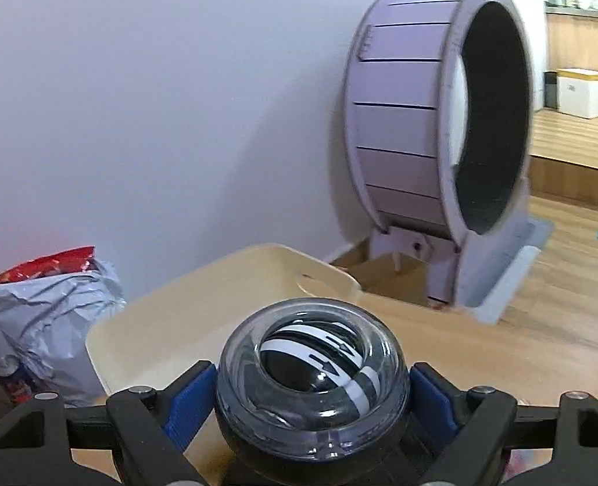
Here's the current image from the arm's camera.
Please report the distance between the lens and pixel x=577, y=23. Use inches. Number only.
94.2

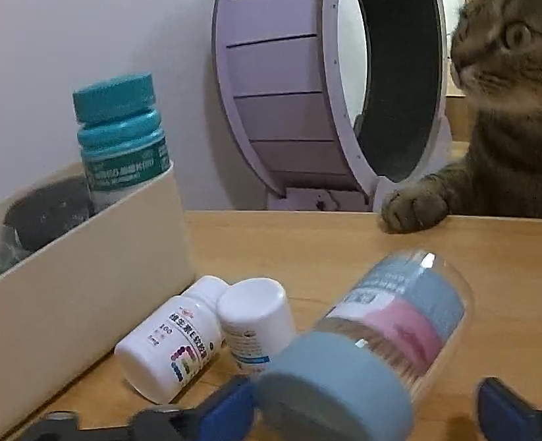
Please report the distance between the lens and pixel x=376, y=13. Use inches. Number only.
58.3

